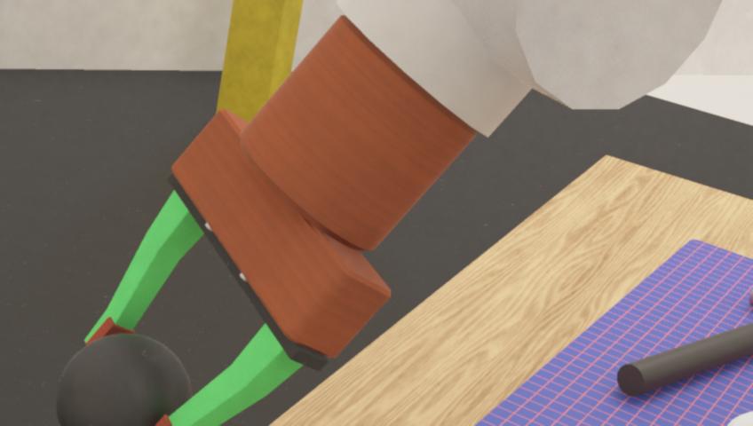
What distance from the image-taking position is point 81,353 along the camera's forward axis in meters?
0.569

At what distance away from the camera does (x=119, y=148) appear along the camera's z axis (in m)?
3.906

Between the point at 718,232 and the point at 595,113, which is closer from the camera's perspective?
the point at 718,232

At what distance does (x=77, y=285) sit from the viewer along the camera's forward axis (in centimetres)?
304.8

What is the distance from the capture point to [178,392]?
1.859ft

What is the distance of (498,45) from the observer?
1.623ft

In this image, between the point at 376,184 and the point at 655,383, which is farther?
the point at 655,383

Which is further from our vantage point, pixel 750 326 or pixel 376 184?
pixel 750 326

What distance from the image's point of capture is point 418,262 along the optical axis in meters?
3.539

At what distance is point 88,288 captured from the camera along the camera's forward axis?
304.2 centimetres

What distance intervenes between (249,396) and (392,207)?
0.093 m

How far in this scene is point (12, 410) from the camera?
252.1 cm

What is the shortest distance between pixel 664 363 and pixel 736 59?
17.996 feet

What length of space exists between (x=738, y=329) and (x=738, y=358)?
0.080 ft

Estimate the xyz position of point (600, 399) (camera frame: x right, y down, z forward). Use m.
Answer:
(0.167, 0.139, 1.021)

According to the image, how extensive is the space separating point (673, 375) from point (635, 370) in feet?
0.135

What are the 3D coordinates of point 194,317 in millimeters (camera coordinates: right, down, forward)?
(-398, 229, 3010)
